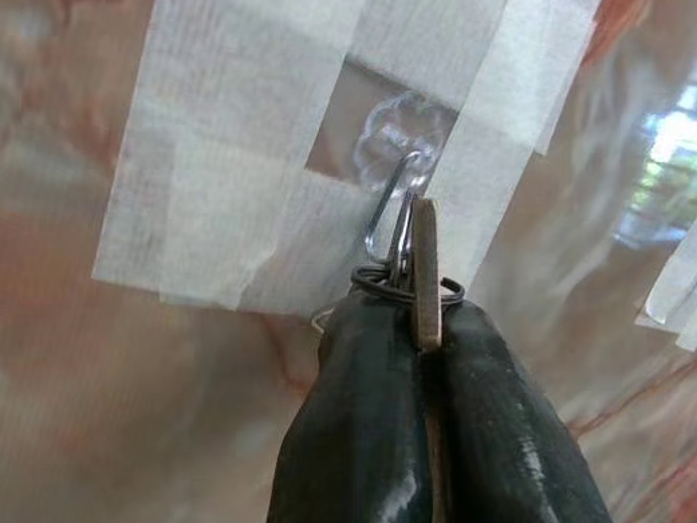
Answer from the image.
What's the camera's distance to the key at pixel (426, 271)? Around 3.7 inches.
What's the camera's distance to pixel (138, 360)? Around 4.4 inches.
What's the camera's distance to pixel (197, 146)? Around 3.8 inches.
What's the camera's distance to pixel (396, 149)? Around 4.8 inches.
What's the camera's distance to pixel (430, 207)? Around 4.1 inches.
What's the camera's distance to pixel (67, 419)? Around 4.3 inches.
